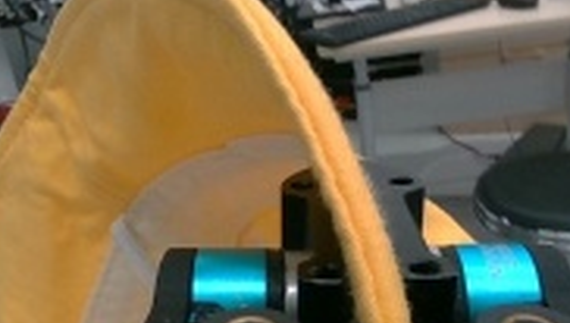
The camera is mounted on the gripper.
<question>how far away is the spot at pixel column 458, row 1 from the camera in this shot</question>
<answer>About 5 ft from the camera.</answer>
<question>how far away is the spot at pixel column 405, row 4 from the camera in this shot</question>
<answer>About 6 ft from the camera.</answer>
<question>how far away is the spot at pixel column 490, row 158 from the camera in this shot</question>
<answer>About 8 ft from the camera.</answer>
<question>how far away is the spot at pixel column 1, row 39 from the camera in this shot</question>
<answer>About 10 ft from the camera.</answer>
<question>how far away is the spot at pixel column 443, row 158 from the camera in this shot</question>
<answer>About 8 ft from the camera.</answer>
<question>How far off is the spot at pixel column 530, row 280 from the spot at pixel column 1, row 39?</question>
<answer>My estimate is 11 ft.</answer>
